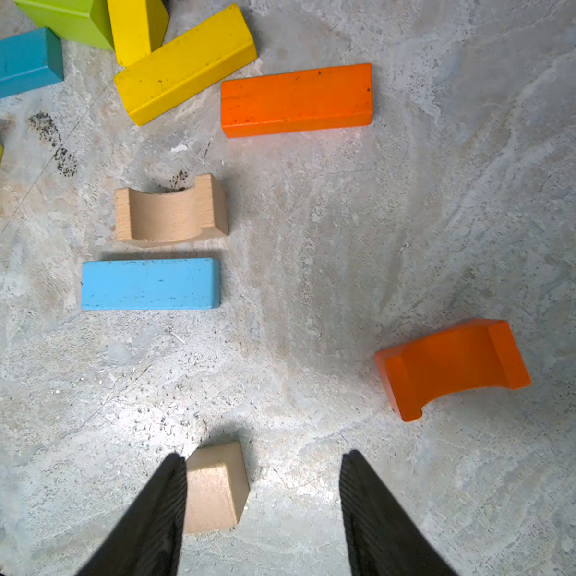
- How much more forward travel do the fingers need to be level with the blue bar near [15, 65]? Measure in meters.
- Roughly 0.200 m.
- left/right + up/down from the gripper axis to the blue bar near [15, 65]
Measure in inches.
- You'd move 6.6 in left and 4.6 in up.
